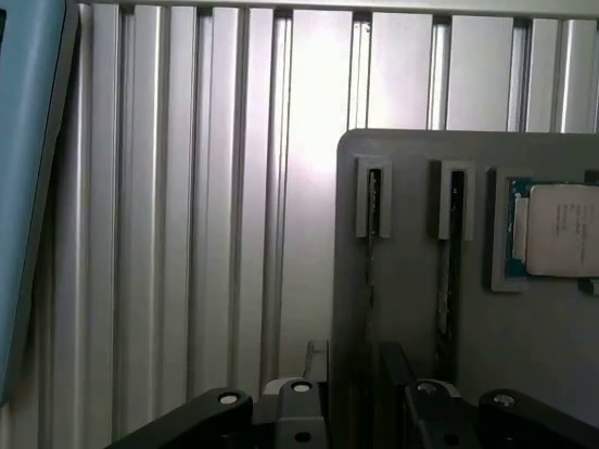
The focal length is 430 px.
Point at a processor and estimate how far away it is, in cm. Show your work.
Position in the image: (566, 230)
Opposite edges: (563, 276), (568, 181)
Size in pixels = √((568 − 563)² + (276 − 181)²) = 95 px
Real size ≈ 4.4 cm
Distance = focal length × real size ÷ size in pixels = 430 × 4.4 ÷ 95 = 19.9 cm
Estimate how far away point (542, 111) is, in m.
0.210
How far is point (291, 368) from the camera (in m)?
0.219
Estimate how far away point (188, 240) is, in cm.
22.1
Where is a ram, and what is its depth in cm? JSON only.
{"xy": [371, 213], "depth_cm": 18.7}
